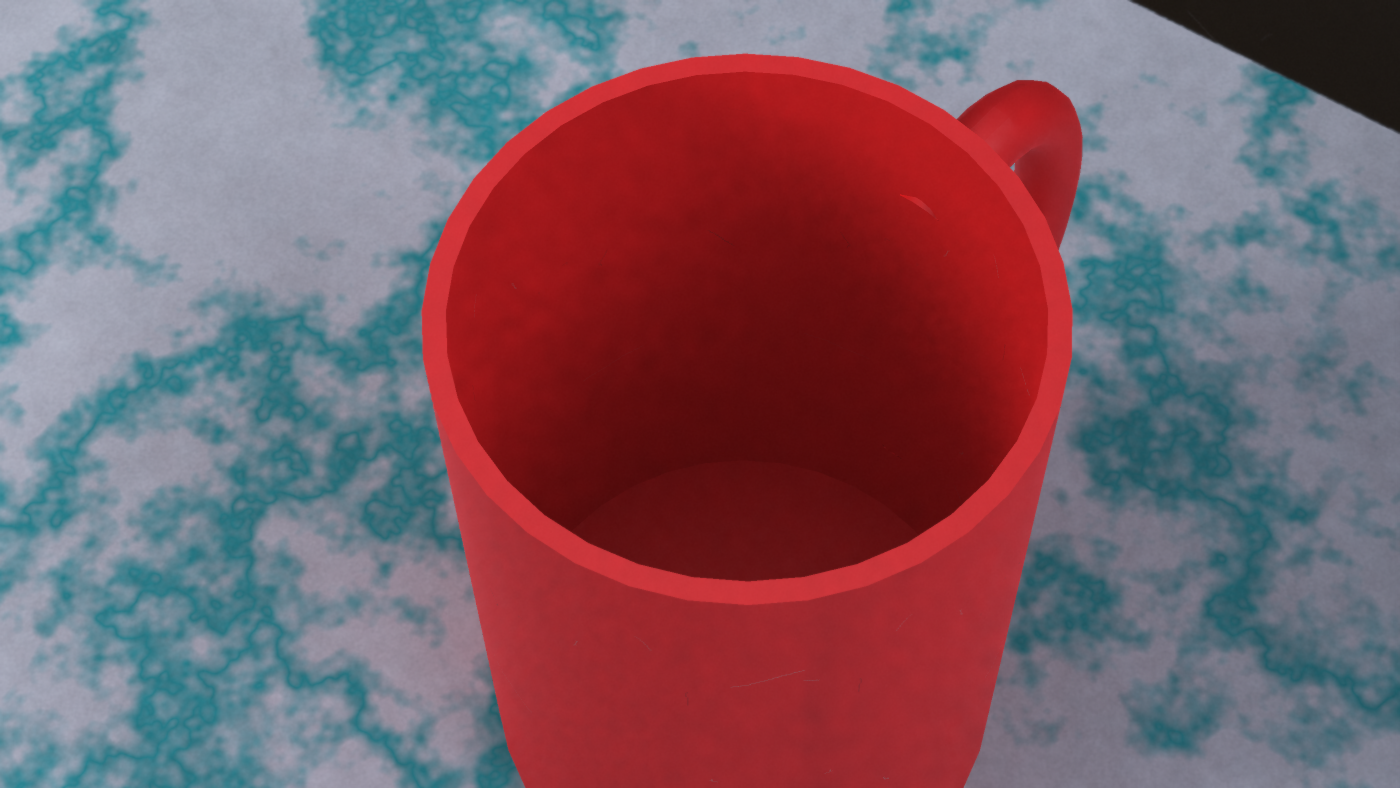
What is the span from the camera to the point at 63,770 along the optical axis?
0.380 m

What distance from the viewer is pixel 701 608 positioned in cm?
27.4

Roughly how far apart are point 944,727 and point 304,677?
113mm

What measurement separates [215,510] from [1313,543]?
0.185m

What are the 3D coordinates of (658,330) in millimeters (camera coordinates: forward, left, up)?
(362, 6, 10)

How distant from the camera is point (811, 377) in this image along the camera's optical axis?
0.375 metres

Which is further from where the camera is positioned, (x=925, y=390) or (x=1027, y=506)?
(x=925, y=390)

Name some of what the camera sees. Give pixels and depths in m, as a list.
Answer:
- mug [753, 419]: 0.390 m

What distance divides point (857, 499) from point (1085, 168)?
3.30 inches

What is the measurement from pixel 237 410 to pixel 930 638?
16.2 centimetres

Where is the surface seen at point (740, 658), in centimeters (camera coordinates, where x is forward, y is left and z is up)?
(28.5, -0.5, -3.2)

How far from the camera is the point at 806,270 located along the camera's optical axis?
35.0cm

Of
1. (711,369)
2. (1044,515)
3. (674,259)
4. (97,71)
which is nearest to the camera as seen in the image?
(674,259)

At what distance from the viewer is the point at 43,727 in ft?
1.259

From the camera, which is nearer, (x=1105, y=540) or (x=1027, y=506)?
(x=1027, y=506)

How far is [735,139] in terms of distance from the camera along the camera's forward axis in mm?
324

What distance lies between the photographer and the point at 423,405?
1.356ft

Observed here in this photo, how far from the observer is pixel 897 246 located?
13.16 inches
